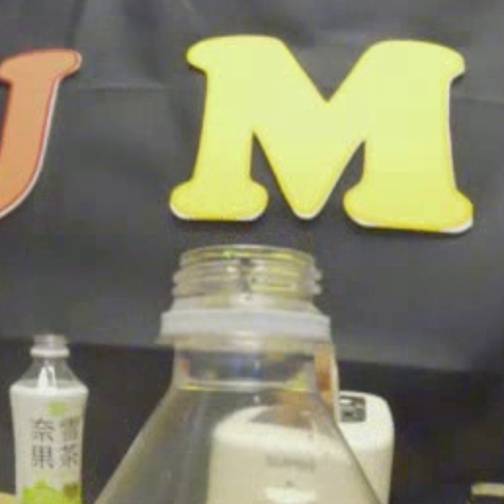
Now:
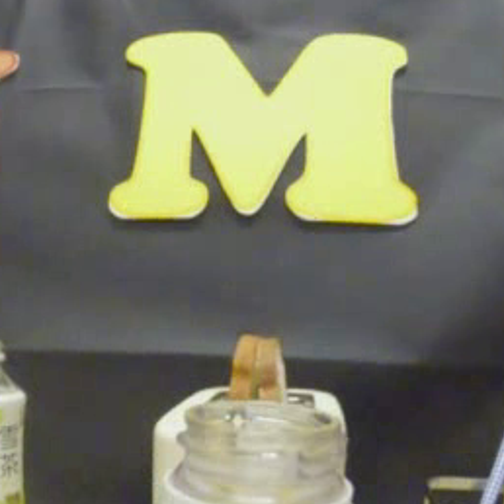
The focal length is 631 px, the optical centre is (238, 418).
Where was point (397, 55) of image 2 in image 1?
[455, 63]
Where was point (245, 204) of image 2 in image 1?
[304, 207]
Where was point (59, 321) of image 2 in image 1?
[121, 317]
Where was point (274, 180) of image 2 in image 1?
[333, 185]
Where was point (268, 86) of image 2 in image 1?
[327, 91]
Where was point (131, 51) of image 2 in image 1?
[192, 53]
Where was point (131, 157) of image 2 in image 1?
[193, 158]
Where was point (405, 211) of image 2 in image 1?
[461, 219]
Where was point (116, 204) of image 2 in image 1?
[177, 204]
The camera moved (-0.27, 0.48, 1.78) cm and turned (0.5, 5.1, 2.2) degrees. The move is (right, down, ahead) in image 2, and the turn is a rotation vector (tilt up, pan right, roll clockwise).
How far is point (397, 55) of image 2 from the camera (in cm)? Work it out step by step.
In image 1: (455, 63)
Lens distortion: too large to triangulate
Estimated depth ~ 63.6 cm
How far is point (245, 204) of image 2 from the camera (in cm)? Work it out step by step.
In image 1: (304, 207)
Lens distortion: too large to triangulate
Estimated depth ~ 68.2 cm
